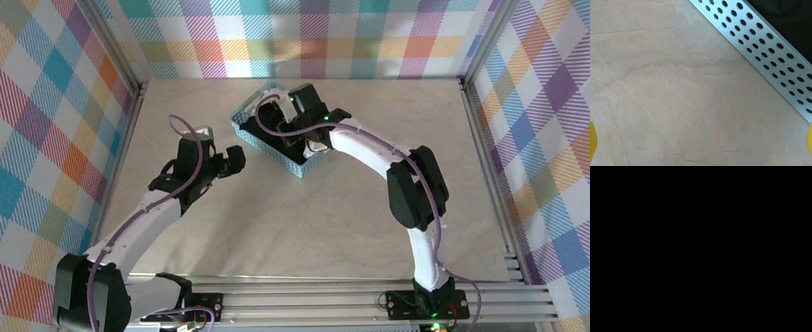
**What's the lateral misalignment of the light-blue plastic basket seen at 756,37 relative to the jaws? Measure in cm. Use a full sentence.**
The sideways correction needed to align the end effector with the light-blue plastic basket seen at 756,37 is 6.3 cm to the right.

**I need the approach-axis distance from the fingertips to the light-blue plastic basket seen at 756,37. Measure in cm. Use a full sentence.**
The forward offset of the light-blue plastic basket seen at 756,37 from the gripper's fingertips along the tool axis is 14.8 cm.

